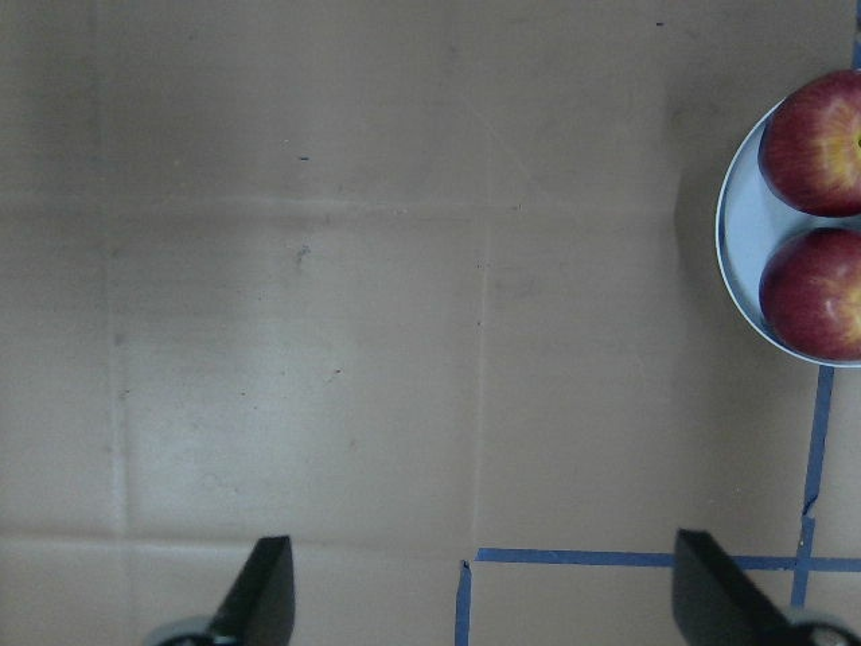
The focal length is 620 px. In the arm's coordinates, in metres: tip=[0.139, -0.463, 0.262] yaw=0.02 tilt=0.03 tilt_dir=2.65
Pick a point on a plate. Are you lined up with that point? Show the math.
Plate: pixel (755, 222)
Where the gripper would land: (463, 380)
Error right in the picture ≈ 0.186 m
Error up in the picture ≈ 0.100 m
Picture right, in the arm's axes = (cos(yaw), sin(yaw)) = (cos(0.02), sin(0.02)) = (1.000, 0.020)
Picture up, in the arm's axes = (-sin(yaw), cos(yaw)) = (-0.020, 1.000)
Move = error right × picture right + error up × picture up = 0.186 × (1.000, 0.020) + 0.100 × (-0.020, 1.000) = (0.184, 0.104) m
Goal = tip + move = (0.139, -0.463) + (0.184, 0.104) = (0.323, -0.359) m
Length of the move = √(0.184² + 0.104²) = 0.211 m
Lined up (within 0.02 m)? 0.211 ≥ 0.02, so no
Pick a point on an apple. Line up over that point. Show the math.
Apple: pixel (811, 135)
Where the gripper would land: (463, 380)
Error right in the picture ≈ 0.185 m
Error up in the picture ≈ 0.141 m
Picture right, in the arm's axes = (cos(yaw), sin(yaw)) = (cos(0.02), sin(0.02)) = (1.000, 0.020)
Picture up, in the arm's axes = (-sin(yaw), cos(yaw)) = (-0.020, 1.000)
Move = error right × picture right + error up × picture up = 0.185 × (1.000, 0.020) + 0.141 × (-0.020, 1.000) = (0.182, 0.145) m
Goal = tip + move = (0.139, -0.463) + (0.182, 0.145) = (0.321, -0.318) m
Length of the move = √(0.182² + 0.145²) = 0.233 m
Lined up before the move (within 0.02 m)? 0.233 ≥ 0.02, so no
